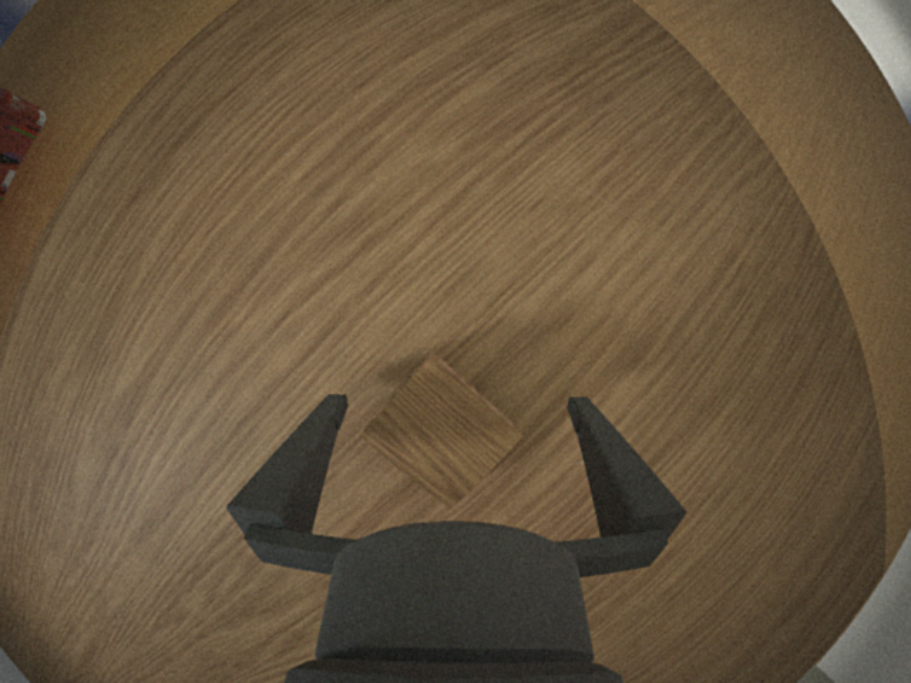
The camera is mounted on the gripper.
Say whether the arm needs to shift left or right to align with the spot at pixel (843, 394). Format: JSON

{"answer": "right"}

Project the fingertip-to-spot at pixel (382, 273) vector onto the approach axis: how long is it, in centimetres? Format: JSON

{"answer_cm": 3.6}

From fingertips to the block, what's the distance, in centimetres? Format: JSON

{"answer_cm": 1.3}

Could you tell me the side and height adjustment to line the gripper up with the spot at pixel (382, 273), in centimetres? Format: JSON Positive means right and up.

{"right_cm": -3.2, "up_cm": 3.9}

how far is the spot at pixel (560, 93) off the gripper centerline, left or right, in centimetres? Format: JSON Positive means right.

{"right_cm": 5.0}

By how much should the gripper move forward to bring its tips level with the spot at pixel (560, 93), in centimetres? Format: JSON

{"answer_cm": 8.4}

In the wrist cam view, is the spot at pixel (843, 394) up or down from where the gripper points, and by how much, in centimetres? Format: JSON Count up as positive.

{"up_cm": -3.2}

